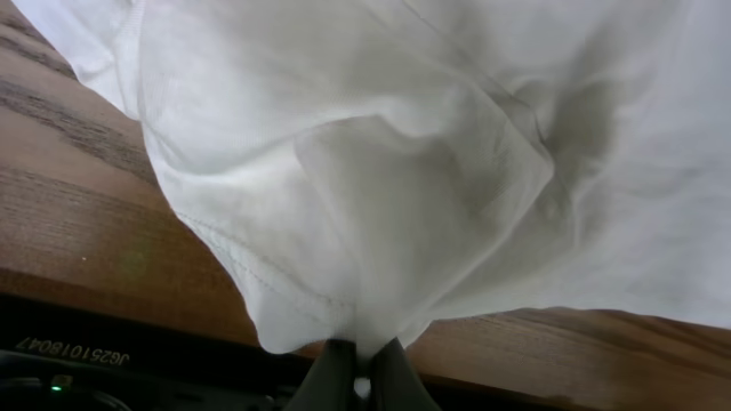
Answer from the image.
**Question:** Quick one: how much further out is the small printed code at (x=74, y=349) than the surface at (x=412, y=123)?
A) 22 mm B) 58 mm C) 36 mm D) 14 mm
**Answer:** C) 36 mm

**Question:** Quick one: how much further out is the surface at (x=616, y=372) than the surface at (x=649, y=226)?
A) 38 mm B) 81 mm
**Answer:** B) 81 mm

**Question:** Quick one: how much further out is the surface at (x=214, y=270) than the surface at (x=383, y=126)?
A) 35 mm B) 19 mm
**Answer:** A) 35 mm

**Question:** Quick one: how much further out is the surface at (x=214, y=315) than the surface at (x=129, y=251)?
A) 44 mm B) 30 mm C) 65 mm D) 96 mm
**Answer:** B) 30 mm

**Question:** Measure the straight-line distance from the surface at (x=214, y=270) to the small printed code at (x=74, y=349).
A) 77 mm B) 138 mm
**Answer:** A) 77 mm

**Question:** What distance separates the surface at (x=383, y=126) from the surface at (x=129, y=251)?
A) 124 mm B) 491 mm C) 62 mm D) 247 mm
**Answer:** A) 124 mm

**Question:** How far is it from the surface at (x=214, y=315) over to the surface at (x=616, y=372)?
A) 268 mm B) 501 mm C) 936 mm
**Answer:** A) 268 mm

